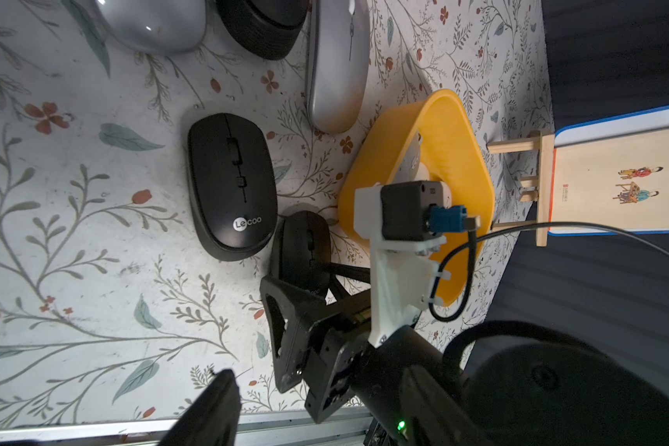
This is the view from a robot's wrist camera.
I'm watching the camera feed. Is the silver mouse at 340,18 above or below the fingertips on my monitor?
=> Above.
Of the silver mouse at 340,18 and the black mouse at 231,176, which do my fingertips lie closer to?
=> The black mouse.
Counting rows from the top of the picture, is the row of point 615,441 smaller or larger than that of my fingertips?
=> Larger.
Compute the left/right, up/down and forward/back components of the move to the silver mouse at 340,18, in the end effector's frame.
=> Right 1.8 cm, up 13.4 cm and forward 18.0 cm.
